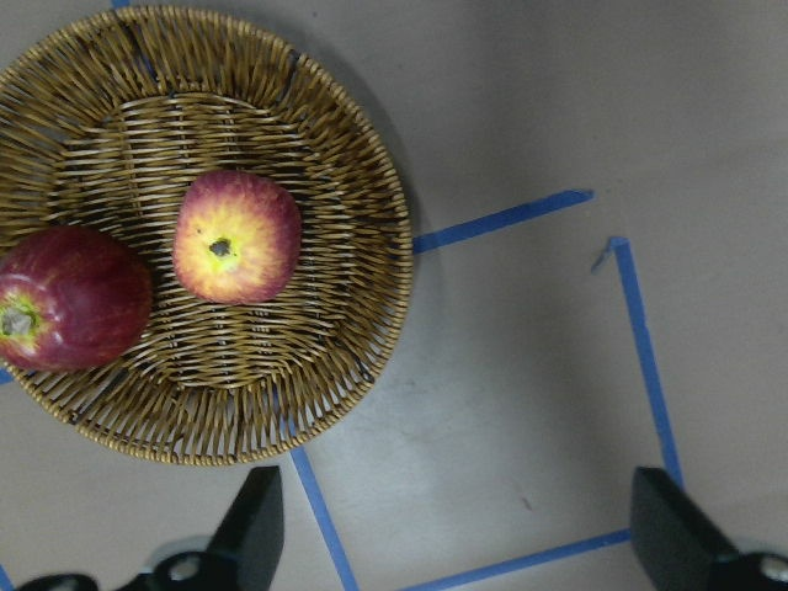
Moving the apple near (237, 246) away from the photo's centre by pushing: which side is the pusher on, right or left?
Right.

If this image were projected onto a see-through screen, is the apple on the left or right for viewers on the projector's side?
Left.

